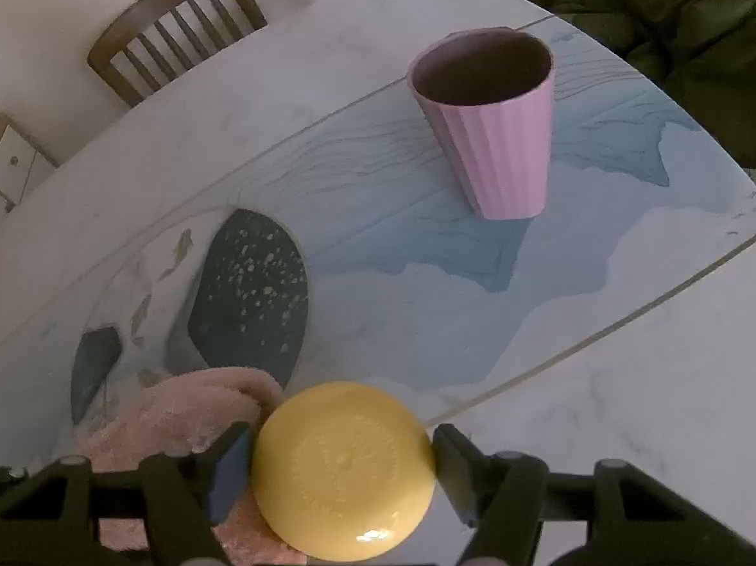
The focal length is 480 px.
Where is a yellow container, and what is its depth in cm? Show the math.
Position in the image: (343, 461)
Edges: (253, 459), (434, 485)
Apparent size = sqrt((434 - 253)^2 + (485 - 459)^2) = 183 px
Real size ≈ 5.1 cm
Depth = focal length * real size / apparent size = 480 * 5.1 / 183 = 13.4 cm
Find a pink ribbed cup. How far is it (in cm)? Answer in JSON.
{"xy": [482, 85], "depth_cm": 24.8}
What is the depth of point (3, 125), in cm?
99.8
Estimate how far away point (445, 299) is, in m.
0.276
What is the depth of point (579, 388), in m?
0.222
